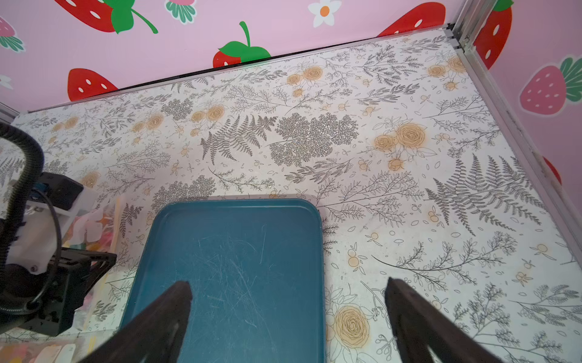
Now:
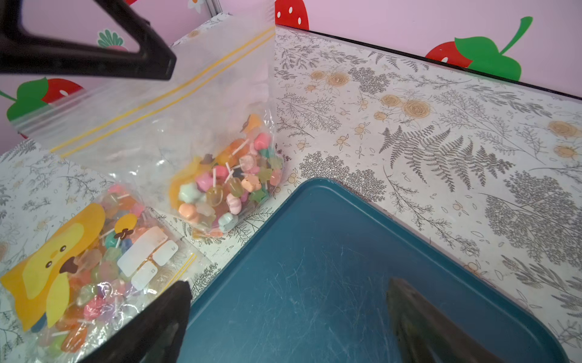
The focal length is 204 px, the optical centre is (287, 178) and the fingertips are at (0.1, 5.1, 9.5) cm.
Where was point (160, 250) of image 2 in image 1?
[58, 359]
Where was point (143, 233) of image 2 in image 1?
[34, 361]
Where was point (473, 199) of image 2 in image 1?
[263, 152]
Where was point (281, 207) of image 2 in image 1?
[145, 247]
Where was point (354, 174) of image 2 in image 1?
[192, 185]
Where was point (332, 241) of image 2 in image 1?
[191, 241]
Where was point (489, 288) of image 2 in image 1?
[280, 200]
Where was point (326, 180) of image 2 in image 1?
[173, 204]
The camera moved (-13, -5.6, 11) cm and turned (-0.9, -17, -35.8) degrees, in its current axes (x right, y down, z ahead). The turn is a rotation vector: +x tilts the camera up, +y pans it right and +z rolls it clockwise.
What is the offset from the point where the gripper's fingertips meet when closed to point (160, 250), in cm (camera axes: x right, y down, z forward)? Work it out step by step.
Match in image 1: (58, 359)
Lens distortion: small, but non-square pixels can throw off triangulation
Estimated depth ≈ 25.3 cm
Right of the camera ≈ -15.8 cm
Down from the camera ≈ 8.4 cm
From the fingertips = (right, down, depth) - fingertips = (-15.8, 8.4, 25.3) - (0.1, 5.1, 9.5) = (-15.9, 3.3, 15.8) cm
Between the fingers? no
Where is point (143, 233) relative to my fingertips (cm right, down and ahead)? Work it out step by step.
Match in image 1: (34, 361)
Lens distortion: small, but non-square pixels can throw off triangulation
Estimated depth ≈ 26.8 cm
Right of the camera ≈ -19.0 cm
Down from the camera ≈ 6.8 cm
From the fingertips = (right, down, depth) - fingertips = (-19.0, 6.8, 26.8) - (0.1, 5.1, 9.5) = (-19.1, 1.7, 17.3) cm
Between the fingers? no
